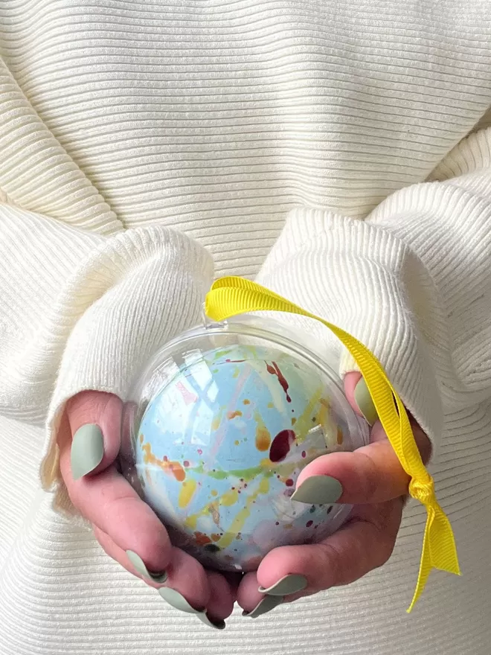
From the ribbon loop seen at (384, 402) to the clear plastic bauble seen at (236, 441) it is 5.1 cm.
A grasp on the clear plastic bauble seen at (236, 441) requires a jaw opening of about 8.0 cm.
